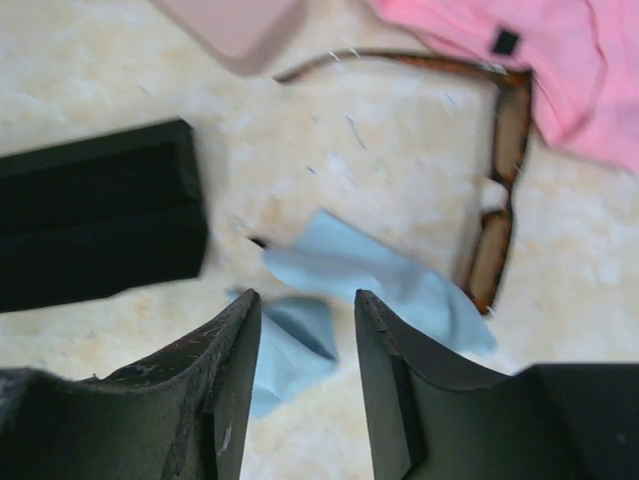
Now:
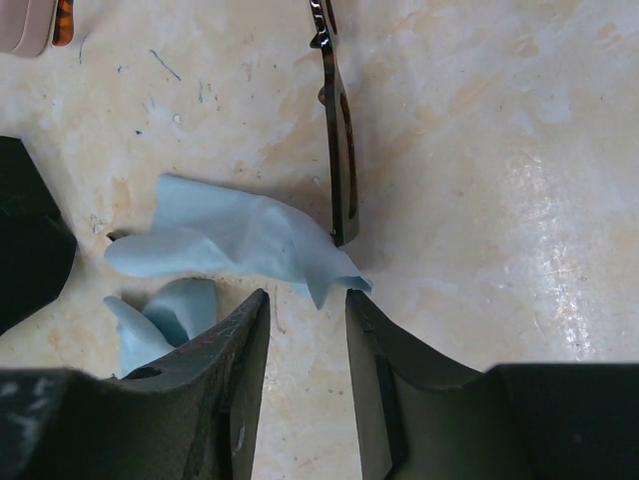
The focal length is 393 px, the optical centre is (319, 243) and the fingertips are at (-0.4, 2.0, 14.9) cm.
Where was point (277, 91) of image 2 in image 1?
[437, 189]
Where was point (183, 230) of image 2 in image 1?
[333, 260]
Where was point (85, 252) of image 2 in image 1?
[215, 244]
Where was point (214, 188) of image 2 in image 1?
[365, 237]
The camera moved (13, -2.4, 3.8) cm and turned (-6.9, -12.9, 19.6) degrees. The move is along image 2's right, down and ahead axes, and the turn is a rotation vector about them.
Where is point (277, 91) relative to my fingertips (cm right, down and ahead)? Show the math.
Match in image 1: (437, 189)
Lens distortion: small
With the camera's turn undone = (437, 189) rotated by (6.9, 12.9, -19.6) degrees = (508, 75)
Parallax in x = 508 - 277 = 231 px
Pixels from centre = 508 - 319 = 189 px
Depth = (focal length * move right - pixels from centre * move ahead) / parallax = (393 * 13 - 189 * 3.8) / 231 = (5109 - 718.2) / 231 = 4390.8 / 231 = 19.0 cm
Right of the camera = (x - centre x) * depth / focal length = (277 - 319) * 19.0 / 393 = -2.0 cm
Down from the camera = (y - centre y) * depth / focal length = (91 - 243) * 19.0 / 393 = -7.3 cm
Offset = (right, down, depth) - fingertips = (-2.0, -7.3, 19.0) - (-0.4, 2.0, 14.9) = (-1.6, -9.3, 4.1) cm
Between the fingers? no
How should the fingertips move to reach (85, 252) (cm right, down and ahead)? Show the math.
Match in image 1: (215, 244)
Lens distortion: small
With the camera's turn undone = (215, 244) rotated by (6.9, 12.9, -19.6) degrees = (302, 217)
Parallax in x = 302 - 85 = 217 px
Pixels from centre = 302 - 319 = -17 px
Depth = (focal length * move right - pixels from centre * move ahead) / parallax = (393 * 13 - (-17) * 3.8) / 217 = (5109 - (-64.6)) / 217 = 5173.6 / 217 = 23.8 cm
Right of the camera: about -14.4 cm
Down from the camera: about 0.6 cm
Offset = (right, down, depth) - fingertips = (-14.4, 0.6, 23.8) - (-0.4, 2.0, 14.9) = (-14.0, -1.4, 8.9) cm
Between the fingers? no
